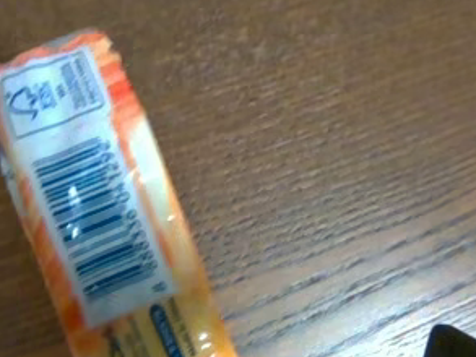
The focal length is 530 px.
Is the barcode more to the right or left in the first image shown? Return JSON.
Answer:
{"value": "left"}
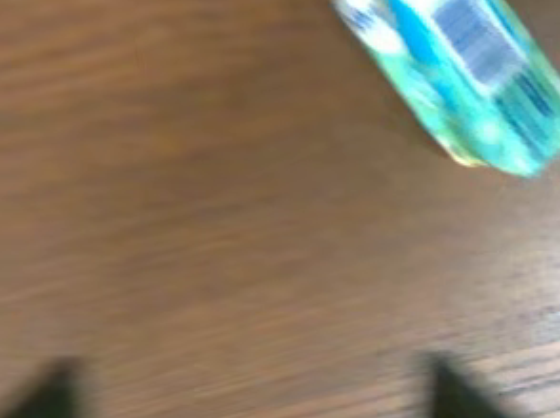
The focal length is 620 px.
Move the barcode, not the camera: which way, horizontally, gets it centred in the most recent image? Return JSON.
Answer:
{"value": "left"}
